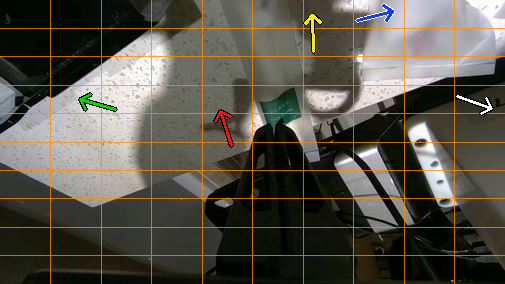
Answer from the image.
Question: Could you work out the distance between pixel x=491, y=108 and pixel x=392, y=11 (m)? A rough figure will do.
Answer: 0.16 m.

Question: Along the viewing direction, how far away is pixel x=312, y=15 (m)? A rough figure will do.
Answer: 0.15 m.

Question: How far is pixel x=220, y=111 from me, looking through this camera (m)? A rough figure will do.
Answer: 0.21 m.

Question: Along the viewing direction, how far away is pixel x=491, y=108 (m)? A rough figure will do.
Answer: 0.22 m.

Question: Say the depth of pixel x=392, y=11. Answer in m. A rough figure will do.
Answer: 0.14 m.

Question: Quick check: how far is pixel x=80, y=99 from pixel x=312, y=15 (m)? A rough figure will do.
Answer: 0.20 m.

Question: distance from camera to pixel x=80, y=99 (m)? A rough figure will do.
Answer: 0.21 m.

